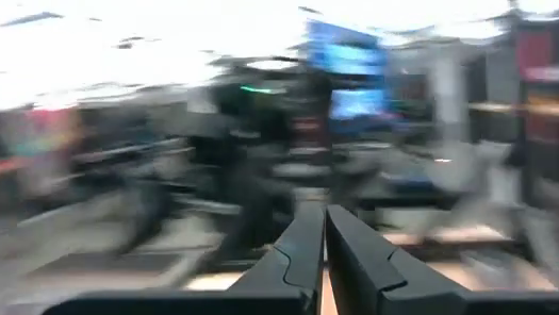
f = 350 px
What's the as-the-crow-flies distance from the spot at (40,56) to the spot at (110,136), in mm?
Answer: 1002 mm
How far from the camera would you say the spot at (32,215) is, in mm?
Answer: 3803 mm
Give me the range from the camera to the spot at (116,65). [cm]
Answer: 350.1 cm
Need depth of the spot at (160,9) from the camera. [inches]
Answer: 128.9 in
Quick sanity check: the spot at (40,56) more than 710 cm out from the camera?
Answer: nope
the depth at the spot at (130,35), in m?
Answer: 3.389 m
